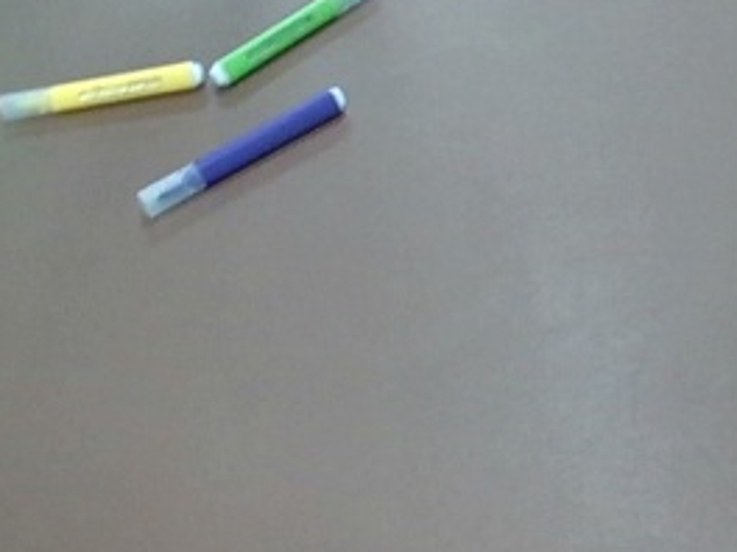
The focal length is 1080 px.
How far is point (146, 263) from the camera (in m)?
0.563
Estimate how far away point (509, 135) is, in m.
0.589
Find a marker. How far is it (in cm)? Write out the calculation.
Pixel: (261, 140)
Edge pixels: (144, 206), (344, 95)
Size in the image = √((344 - 144)² + (206 - 95)²) = 229 px
True size ≈ 13.0 cm
Distance = focal length · true size / size in the image = 1080 · 13.0 / 229 = 61.3 cm
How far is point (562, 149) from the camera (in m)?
0.574
